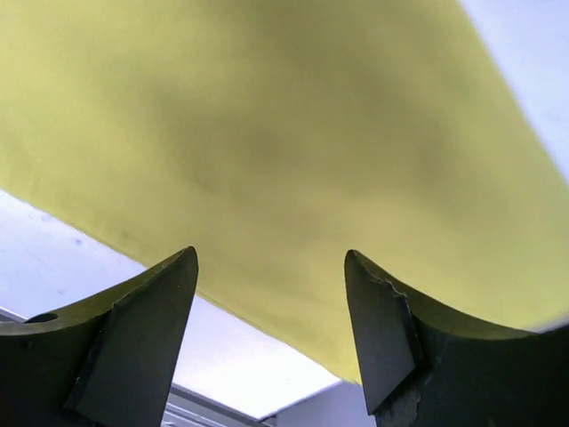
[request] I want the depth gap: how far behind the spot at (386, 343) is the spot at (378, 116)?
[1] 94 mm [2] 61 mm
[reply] 2
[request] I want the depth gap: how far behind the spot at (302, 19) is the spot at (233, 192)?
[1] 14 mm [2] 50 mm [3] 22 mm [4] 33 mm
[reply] 2
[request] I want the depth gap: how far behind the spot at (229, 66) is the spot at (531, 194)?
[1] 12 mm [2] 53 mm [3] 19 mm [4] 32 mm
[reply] 4
